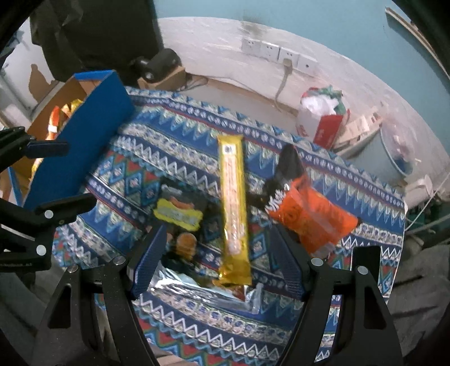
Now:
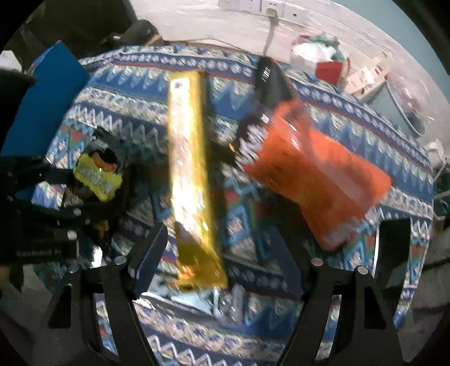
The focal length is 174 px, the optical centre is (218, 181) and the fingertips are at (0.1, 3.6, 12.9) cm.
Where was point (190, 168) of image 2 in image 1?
[237, 210]
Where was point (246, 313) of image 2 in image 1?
[261, 305]
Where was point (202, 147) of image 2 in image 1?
[244, 196]
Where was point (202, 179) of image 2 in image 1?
[244, 217]
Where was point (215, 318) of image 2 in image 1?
[243, 307]
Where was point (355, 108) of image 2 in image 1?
[342, 170]
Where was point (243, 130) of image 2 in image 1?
[271, 191]
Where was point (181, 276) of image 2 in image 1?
[222, 278]
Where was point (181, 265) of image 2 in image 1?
[223, 271]
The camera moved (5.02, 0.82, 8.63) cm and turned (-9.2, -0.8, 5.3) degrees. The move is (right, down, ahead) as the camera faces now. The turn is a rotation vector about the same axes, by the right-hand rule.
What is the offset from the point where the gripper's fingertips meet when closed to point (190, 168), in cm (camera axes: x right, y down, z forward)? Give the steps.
Same point in image 1: (237, 210)
Lens distortion: small
Without the rotation = (237, 210) rotated by (9.2, 0.8, -5.3) degrees = (240, 180)
Shift in x = 240 − 190 = 50 px
Pixels from centre = 240 − 218 = 22 px
Depth = (focal length × move right − pixels from centre × move ahead) / shift = (174 × 5.02 − 22 × 8.63) / 50 = (873.48 − 189.86) / 50 = 683.62 / 50 = 13.7 cm
Right of the camera = (x − centre x) × depth / focal length = (190 − 218) × 13.7 / 174 = -2.2 cm
Down from the camera = (y − centre y) × depth / focal length = (168 − 181) × 13.7 / 174 = -1.0 cm
From the fingertips = (right, down, depth) − fingertips = (-2.2, -1.0, 13.7) − (0.1, 3.6, 12.9) = (-2.3, -4.6, 0.8) cm
Is that point where the fingertips would close? no
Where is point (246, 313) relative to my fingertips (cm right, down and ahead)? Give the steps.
Same point in image 1: (261, 305)
Lens distortion: too large to triangulate
Depth ≈ 12.7 cm
Right of the camera ≈ 2.6 cm
Down from the camera ≈ 12.4 cm
From the fingertips = (right, down, depth) − fingertips = (2.6, 12.4, 12.7) − (0.1, 3.6, 12.9) = (2.5, 8.8, -0.2) cm
Is that point where the fingertips would close? no
